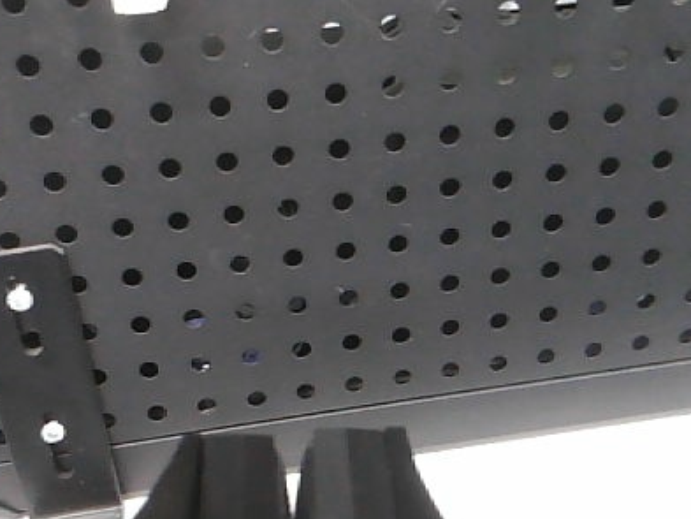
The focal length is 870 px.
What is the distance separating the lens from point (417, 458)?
0.30m

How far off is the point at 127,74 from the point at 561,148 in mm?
125

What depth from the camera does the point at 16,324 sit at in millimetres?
246

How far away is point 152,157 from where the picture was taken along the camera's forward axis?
23.6 centimetres

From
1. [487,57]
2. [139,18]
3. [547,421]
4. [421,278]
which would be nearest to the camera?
[139,18]

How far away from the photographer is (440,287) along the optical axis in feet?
0.89

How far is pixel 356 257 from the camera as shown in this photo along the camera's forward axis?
259 millimetres

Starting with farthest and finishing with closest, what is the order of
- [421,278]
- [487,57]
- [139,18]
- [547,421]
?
1. [547,421]
2. [421,278]
3. [487,57]
4. [139,18]

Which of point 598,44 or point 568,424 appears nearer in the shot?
point 598,44

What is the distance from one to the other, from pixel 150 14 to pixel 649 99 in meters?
0.14

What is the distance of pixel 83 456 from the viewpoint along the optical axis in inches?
10.53

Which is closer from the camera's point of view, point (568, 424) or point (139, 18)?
point (139, 18)

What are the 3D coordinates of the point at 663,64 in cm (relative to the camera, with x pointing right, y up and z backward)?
(8.9, 5.5, -25.2)

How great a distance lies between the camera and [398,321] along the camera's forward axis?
0.27 metres

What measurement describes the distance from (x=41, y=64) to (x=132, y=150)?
0.03 metres

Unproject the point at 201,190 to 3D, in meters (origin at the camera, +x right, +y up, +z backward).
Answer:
(-0.041, 0.019, -0.242)

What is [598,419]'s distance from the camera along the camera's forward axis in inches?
11.94

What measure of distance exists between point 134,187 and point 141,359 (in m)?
0.06

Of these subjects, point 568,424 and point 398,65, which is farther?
point 568,424

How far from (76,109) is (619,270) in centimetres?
17.0

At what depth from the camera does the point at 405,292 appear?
26.9cm

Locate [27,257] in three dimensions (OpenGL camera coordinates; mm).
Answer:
(-90, 1, -239)

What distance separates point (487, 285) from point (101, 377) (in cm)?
12.4
